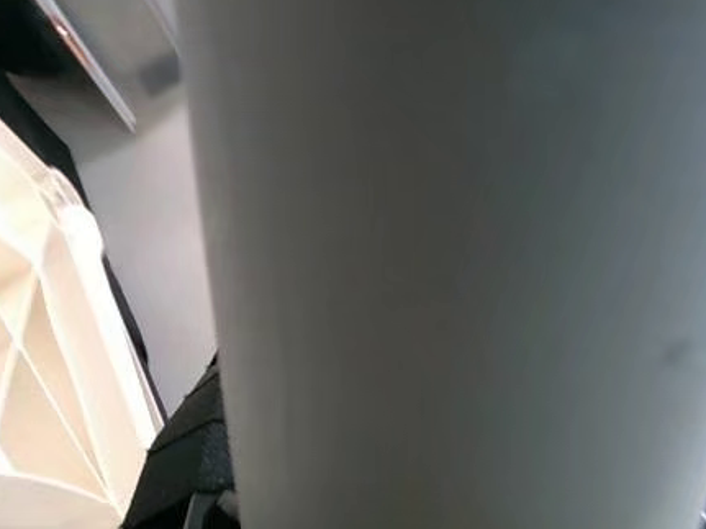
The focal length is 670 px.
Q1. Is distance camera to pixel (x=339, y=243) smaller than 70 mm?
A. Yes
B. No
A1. A

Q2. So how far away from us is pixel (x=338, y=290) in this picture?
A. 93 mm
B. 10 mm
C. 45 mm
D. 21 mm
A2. C

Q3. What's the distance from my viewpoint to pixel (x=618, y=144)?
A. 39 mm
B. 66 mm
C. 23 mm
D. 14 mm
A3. A

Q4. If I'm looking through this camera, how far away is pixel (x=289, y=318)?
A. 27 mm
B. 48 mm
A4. B

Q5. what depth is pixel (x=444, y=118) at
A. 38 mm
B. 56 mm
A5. A

